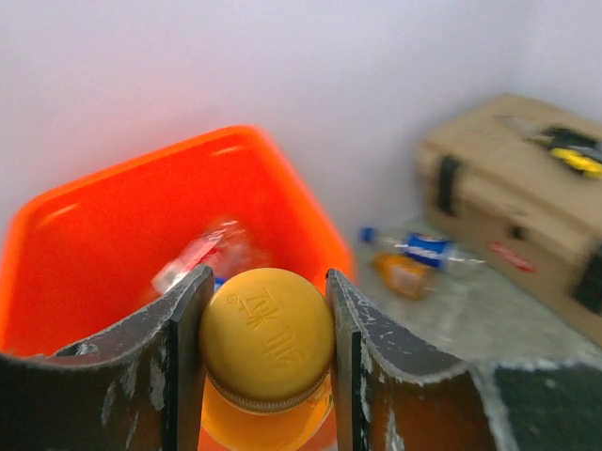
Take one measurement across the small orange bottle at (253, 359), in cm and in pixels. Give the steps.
Real span ≈ 3.5 cm
Edge pixels: (203, 359), (331, 359)
Apparent span = 331 - 203 = 128 px
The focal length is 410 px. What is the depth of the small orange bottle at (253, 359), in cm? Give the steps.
Distance = focal length × real span / apparent span = 410 × 3.5 / 128 = 11.2 cm
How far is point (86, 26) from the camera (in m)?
0.429
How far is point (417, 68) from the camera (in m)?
0.652
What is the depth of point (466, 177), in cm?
64.6
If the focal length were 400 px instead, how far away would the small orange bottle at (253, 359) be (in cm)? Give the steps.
Distance = focal length × real span / apparent span = 400 × 3.5 / 128 = 10.9 cm
